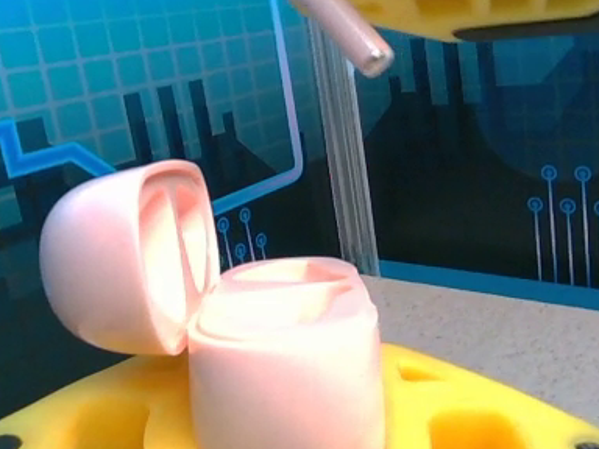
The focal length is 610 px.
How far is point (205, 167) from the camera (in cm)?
69.0
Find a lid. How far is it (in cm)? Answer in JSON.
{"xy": [127, 243], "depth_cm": 6.5}
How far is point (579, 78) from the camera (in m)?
0.65
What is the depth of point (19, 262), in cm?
52.9
